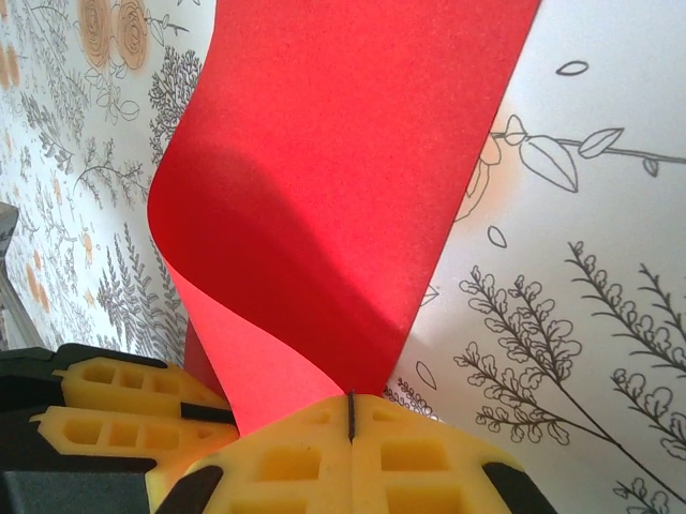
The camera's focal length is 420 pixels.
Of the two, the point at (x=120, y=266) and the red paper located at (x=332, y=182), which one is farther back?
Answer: the point at (x=120, y=266)
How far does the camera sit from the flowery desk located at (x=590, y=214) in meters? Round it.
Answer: 0.07 meters
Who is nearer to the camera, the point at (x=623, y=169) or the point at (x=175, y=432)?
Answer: the point at (x=623, y=169)
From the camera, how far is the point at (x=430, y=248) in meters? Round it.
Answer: 0.09 meters
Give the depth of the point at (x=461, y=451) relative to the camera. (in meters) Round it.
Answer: 0.07 meters
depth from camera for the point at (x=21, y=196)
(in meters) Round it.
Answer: 0.37 meters
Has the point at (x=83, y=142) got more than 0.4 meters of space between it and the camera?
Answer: no
